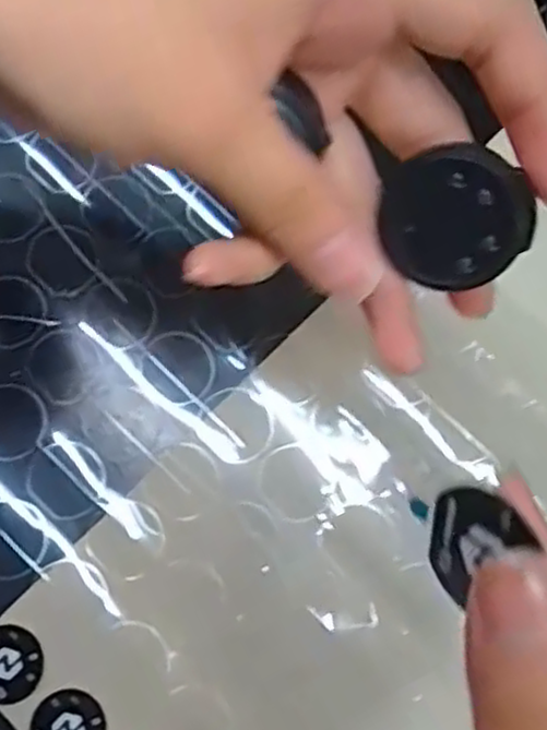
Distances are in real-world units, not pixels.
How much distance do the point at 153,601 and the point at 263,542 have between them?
1.66 inches

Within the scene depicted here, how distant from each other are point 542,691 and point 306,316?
0.186 meters

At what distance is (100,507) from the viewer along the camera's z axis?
270 millimetres

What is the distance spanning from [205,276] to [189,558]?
134 millimetres

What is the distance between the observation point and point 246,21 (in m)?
0.139

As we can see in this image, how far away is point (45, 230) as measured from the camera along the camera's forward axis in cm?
28.5

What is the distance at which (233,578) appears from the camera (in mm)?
271

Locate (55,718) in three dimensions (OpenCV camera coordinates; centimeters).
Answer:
(-7.1, 11.5, 25.5)

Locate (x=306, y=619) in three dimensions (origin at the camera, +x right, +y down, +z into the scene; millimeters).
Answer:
(11, 86, 270)

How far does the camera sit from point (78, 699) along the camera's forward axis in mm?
258

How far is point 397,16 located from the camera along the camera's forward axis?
149 mm

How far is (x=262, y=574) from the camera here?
272mm

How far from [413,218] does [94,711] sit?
7.58 inches

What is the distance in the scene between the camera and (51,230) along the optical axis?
286 mm

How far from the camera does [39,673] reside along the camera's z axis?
0.846 ft

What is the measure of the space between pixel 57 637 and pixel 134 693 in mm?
31

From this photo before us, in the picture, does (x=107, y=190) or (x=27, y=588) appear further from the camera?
(x=107, y=190)

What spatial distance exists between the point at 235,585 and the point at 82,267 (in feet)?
0.412

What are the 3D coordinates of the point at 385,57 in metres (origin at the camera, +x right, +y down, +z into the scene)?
(0.024, -0.065, 0.165)

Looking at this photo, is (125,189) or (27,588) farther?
(125,189)
